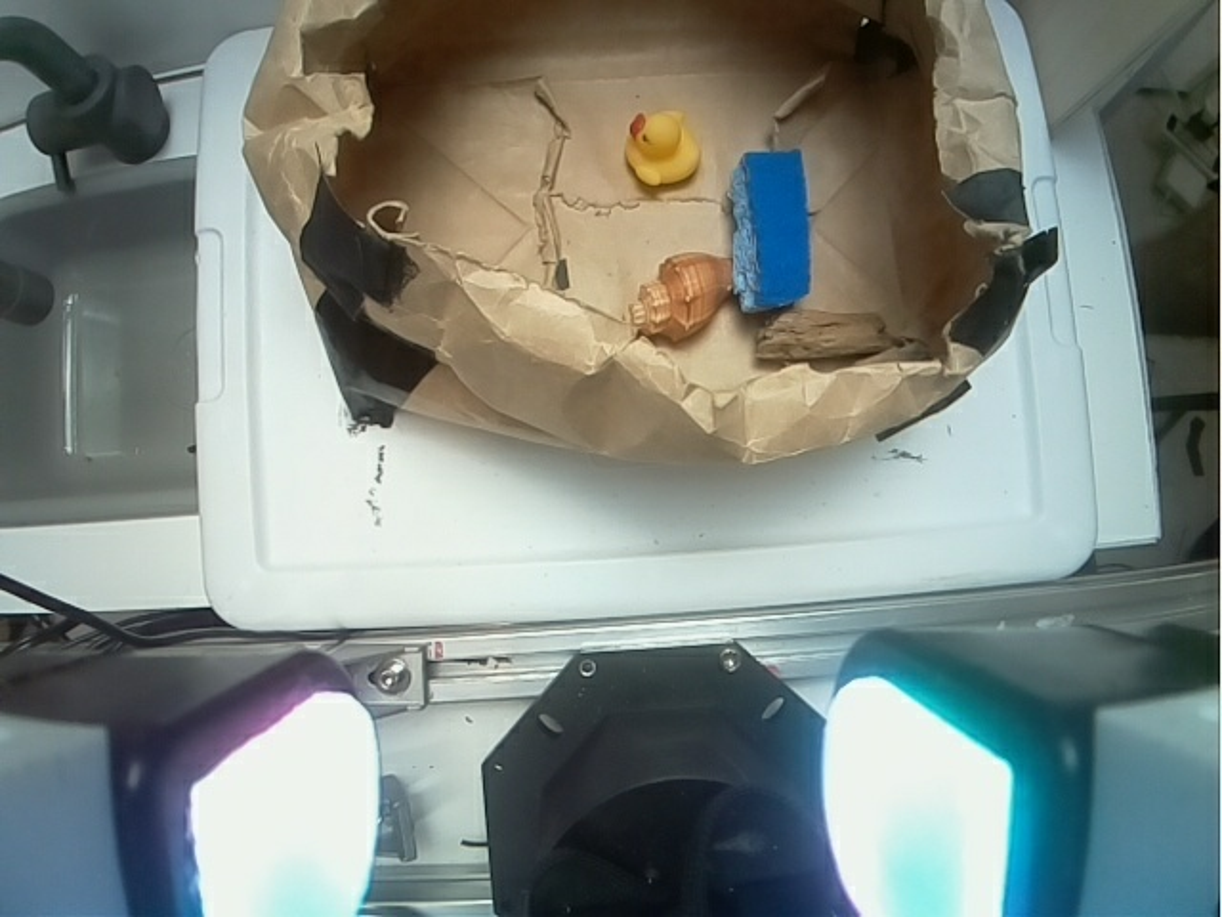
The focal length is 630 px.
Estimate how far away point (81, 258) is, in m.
0.310
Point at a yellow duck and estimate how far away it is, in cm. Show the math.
Pixel: (663, 153)
Edges: (657, 112), (668, 184)
Apparent size = √((668 - 657)² + (184 - 112)²) = 73 px
Actual size ≈ 3.0 cm
Depth = focal length × actual size / apparent size = 630 × 3.0 / 73 = 25.9 cm
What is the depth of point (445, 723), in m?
0.278
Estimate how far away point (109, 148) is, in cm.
29.7
